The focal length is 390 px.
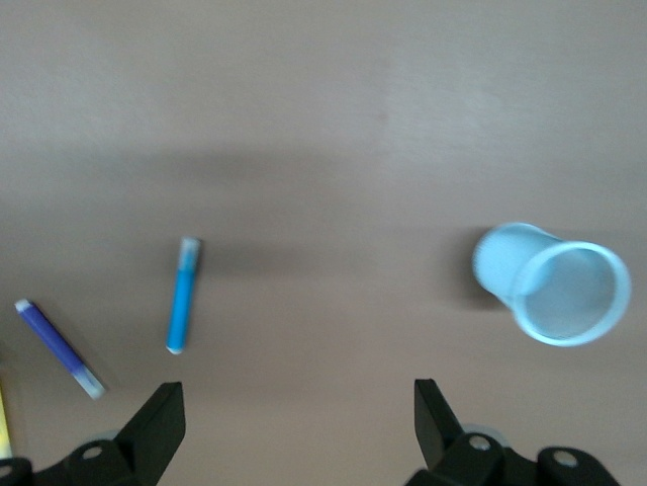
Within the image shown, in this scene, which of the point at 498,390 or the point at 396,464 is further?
the point at 396,464

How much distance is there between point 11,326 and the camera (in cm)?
44.0

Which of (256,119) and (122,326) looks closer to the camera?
(256,119)

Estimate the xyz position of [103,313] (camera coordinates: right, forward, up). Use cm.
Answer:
(-24.8, 43.3, -7.7)

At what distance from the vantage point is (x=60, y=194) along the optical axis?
40.0 centimetres

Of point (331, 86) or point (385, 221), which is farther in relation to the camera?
point (385, 221)

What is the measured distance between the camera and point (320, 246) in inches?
16.02

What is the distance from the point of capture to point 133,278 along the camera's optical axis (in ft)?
1.384

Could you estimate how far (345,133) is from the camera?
0.378m

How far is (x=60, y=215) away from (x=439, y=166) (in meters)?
0.392

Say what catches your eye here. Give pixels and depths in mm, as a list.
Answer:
- blue cup [553,284]: 386 mm

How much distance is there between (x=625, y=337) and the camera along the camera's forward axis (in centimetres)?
42.5

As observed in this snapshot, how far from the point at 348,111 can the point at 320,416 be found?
1.121 ft

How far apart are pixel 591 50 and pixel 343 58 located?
22.6cm

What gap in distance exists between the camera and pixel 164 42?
1.183ft

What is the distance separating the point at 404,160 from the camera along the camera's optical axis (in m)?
0.383

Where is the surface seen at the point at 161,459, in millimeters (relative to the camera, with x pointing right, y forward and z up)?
(-54, 128, -71)

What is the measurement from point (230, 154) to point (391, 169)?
159mm
